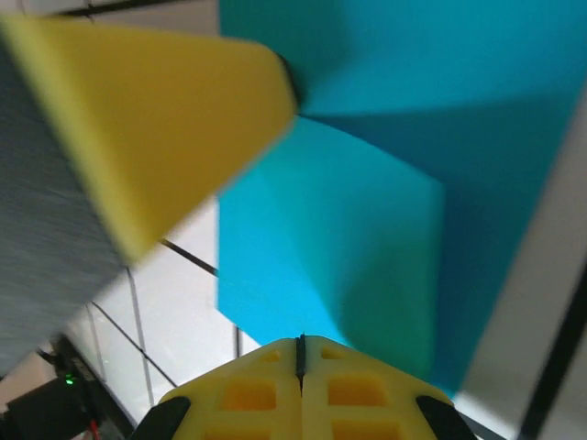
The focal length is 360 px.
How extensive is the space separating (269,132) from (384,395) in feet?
0.18

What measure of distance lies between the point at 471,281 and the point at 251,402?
53mm

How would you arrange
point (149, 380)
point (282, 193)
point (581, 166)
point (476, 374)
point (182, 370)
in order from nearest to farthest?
point (581, 166) → point (476, 374) → point (282, 193) → point (182, 370) → point (149, 380)

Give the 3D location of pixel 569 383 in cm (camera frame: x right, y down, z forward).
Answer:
(5.5, 3.2, 7.2)

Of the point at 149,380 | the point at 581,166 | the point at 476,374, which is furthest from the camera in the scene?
the point at 149,380

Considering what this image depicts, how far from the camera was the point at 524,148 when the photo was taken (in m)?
0.07

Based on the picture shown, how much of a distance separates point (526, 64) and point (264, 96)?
4.6cm

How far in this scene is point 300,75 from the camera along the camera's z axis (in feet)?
0.31

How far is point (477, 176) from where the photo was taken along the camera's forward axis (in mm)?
72

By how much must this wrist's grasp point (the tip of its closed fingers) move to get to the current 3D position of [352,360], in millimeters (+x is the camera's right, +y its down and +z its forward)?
(10, -6, -17)

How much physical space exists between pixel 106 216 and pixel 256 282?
0.273 feet

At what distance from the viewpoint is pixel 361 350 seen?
10.4 centimetres

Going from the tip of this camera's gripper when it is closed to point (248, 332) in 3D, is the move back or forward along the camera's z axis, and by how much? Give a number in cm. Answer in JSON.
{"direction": "forward", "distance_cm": 5.1}

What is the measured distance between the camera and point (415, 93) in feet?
0.25

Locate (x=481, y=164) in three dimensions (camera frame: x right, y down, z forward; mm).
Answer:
(37, -12, 71)

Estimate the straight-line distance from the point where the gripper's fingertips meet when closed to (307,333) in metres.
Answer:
0.03

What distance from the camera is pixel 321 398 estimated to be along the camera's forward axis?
0.208 ft

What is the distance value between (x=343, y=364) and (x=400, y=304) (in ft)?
0.08

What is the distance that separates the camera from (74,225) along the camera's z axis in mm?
52

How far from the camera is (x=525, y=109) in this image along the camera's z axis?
0.209 ft

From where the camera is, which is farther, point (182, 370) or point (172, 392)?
point (182, 370)

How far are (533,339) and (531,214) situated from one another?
2.7 centimetres

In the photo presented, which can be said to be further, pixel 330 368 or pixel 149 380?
pixel 149 380

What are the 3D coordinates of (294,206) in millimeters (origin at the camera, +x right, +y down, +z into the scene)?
(0, -5, 107)

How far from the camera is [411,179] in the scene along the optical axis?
0.08 metres

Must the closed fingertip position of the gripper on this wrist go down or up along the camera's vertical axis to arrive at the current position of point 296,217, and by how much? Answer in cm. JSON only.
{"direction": "up", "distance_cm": 3.6}

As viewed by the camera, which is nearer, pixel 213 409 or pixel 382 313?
pixel 213 409
